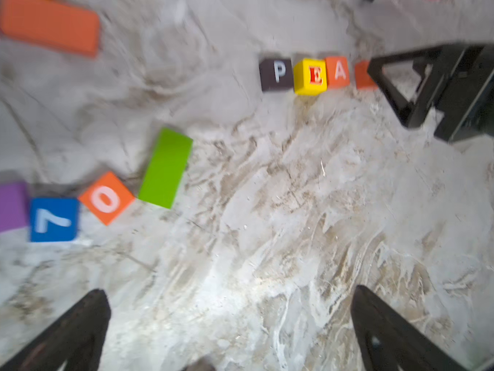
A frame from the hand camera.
To place the yellow cube at 310,70 at the orange block at 41,21, the robot would have to move it horizontally to the left in the image.
The orange block at 41,21 is offset from the plain green bar at 169,159, in the camera's directions, by 0.087m to the left, 0.094m up and 0.028m back.
Along the image's vertical axis, the yellow cube at 310,70 is displaced from the plain green bar in this direction: up.
